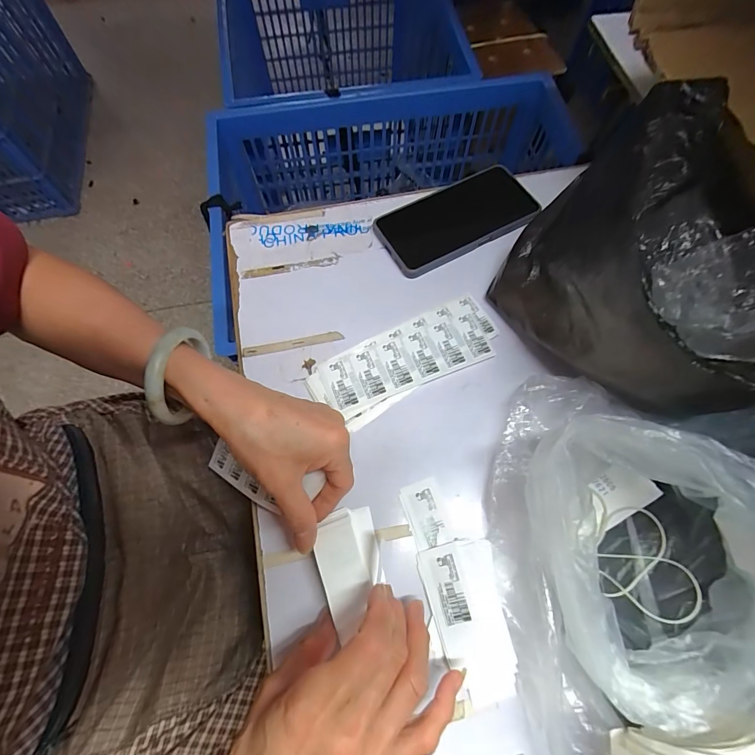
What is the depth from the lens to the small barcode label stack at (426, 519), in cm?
29.5
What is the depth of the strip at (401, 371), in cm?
33.8
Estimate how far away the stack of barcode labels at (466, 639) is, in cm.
26.2
